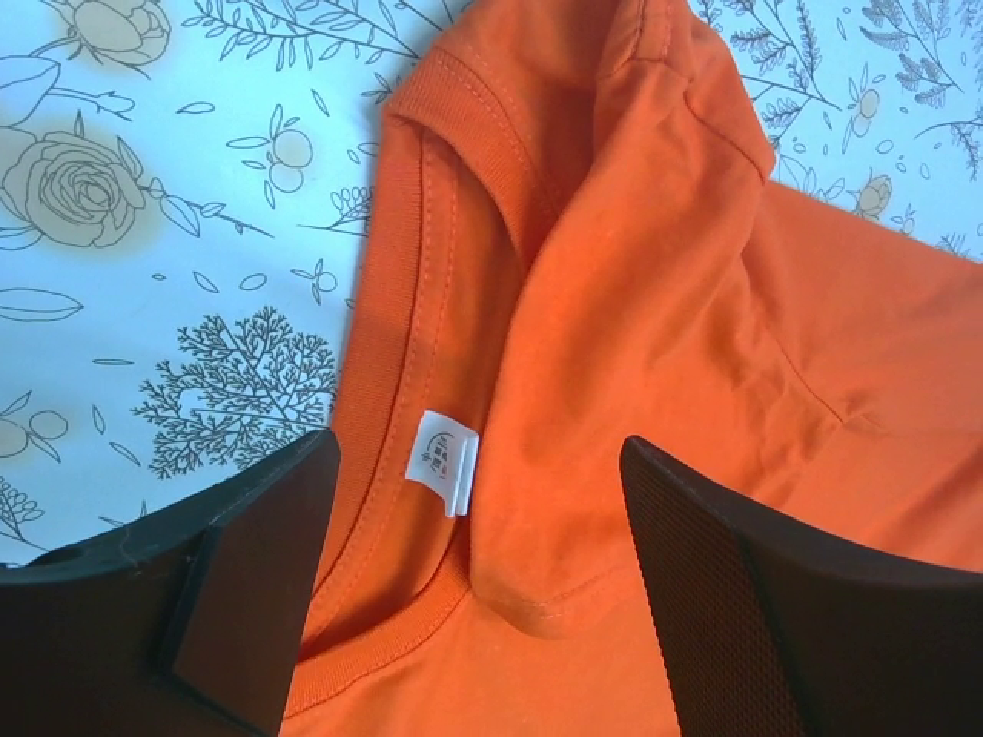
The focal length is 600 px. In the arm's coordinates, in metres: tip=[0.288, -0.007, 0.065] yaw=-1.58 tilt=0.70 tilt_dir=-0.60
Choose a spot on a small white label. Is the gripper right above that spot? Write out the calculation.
Small white label: at (446, 449)
Where the gripper would land: (413, 389)
Offset right in the picture ≈ 0.008 m
Offset up in the picture ≈ -0.020 m
Picture right, in the arm's axes = (cos(yaw), sin(yaw)) = (cos(-1.58), sin(-1.58)) = (-0.009, -1.000)
Picture up, in the arm's axes = (-sin(yaw), cos(yaw)) = (1.000, -0.009)
Move = offset right × picture right + offset up × picture up = 0.008 × (-0.009, -1.000) + (-0.020) × (1.000, -0.009) = (-0.020, -0.008) m
New position = tip + move = (0.288, -0.007) + (-0.020, -0.008) = (0.268, -0.015) m
Length of the move = √((-0.020)² + (-0.008)²) = 0.022 m
Lined up (within 0.02 m)? 0.022 ≥ 0.02, so no
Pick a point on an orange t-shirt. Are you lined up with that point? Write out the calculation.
Orange t-shirt: at (592, 275)
Where the gripper would land: (413, 389)
Offset right in the picture ≈ 0.054 m
Offset up in the picture ≈ 0.034 m
Picture right, in the arm's axes = (cos(yaw), sin(yaw)) = (cos(-1.58), sin(-1.58)) = (-0.009, -1.000)
Picture up, in the arm's axes = (-sin(yaw), cos(yaw)) = (1.000, -0.009)
Move = offset right × picture right + offset up × picture up = 0.054 × (-0.009, -1.000) + 0.034 × (1.000, -0.009) = (0.034, -0.054) m
New position = tip + move = (0.288, -0.007) + (0.034, -0.054) = (0.322, -0.061) m
Length of the move = √(0.034² + (-0.054)²) = 0.064 m
Lined up (within 0.02 m)? 0.064 ≥ 0.02, so no
